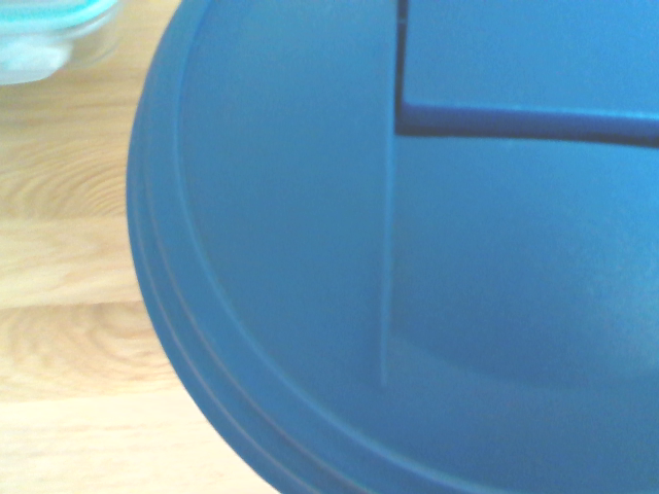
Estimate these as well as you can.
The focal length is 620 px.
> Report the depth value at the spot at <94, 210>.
Depth: 14.2 inches.
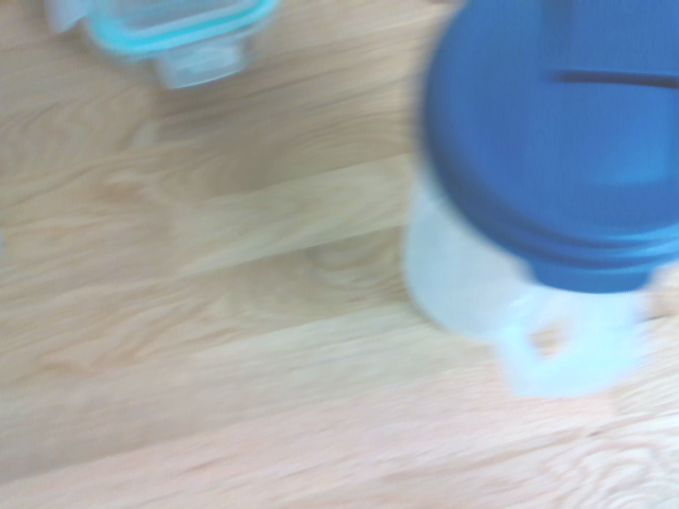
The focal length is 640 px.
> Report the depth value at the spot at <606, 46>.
Depth: 8.8 inches.
